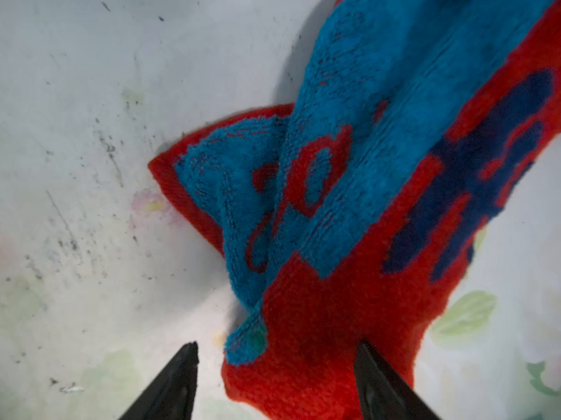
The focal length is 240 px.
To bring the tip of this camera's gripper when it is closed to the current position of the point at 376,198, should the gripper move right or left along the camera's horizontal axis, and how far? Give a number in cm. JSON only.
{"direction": "right", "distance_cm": 3.7}

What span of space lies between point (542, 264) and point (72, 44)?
249mm

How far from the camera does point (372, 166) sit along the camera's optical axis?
0.08m

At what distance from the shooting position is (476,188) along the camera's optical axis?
90mm

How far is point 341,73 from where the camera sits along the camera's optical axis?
94 millimetres

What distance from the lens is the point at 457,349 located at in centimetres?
13.3

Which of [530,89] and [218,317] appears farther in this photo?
[218,317]

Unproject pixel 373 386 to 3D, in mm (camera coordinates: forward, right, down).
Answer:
(76, 30, 54)

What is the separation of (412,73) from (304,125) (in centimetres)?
4.4

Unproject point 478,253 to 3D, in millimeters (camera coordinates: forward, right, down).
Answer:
(127, 103, 21)

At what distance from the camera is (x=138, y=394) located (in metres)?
0.12

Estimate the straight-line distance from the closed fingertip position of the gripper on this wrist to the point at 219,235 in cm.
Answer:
5.3

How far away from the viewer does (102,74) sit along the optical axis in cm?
10.2

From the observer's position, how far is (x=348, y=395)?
9.6cm

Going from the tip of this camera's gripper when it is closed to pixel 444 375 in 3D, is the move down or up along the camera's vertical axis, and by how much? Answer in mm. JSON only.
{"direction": "down", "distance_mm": 34}

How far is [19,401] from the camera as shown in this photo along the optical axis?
0.381 ft

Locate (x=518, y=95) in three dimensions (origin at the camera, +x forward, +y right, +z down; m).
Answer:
(0.088, 0.083, -0.038)

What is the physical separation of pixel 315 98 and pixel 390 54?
1.31 inches

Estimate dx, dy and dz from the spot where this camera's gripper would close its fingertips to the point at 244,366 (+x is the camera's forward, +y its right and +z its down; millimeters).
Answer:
(1, -11, 6)

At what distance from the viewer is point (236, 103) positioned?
109 millimetres

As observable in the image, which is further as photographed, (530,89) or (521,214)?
(521,214)

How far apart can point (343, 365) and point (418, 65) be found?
0.11 m

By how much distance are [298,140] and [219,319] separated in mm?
91

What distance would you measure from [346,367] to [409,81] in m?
0.10

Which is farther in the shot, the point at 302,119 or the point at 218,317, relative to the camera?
the point at 218,317
